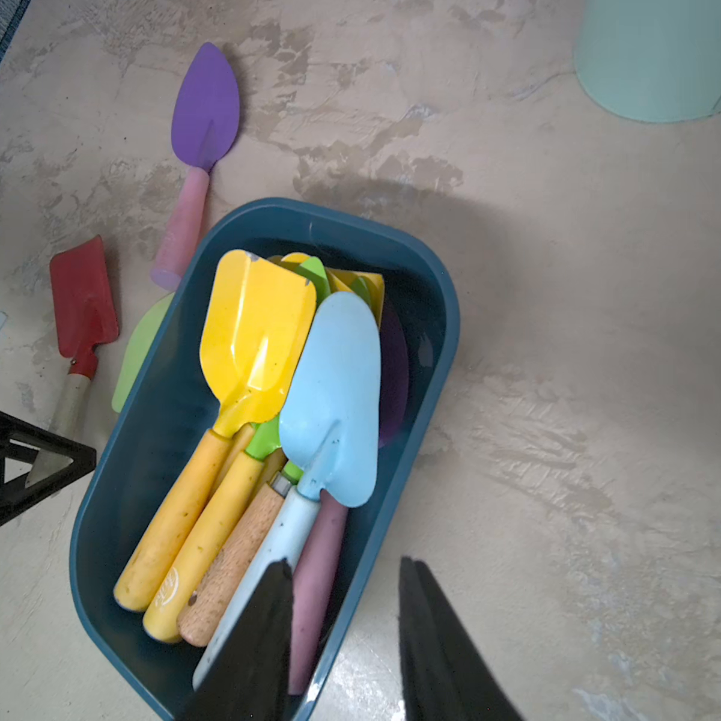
- If a level laser beam moves upward across the image from its bottom, which of the light blue shovel at [327, 426] or the yellow shovel at [263, 301] does it cross first?
1. the yellow shovel 2. the light blue shovel
- 2
- To bring the yellow shovel at [263, 301] within the gripper's grasp, should the gripper travel toward the camera image's right side?
1. no 2. yes
- 1
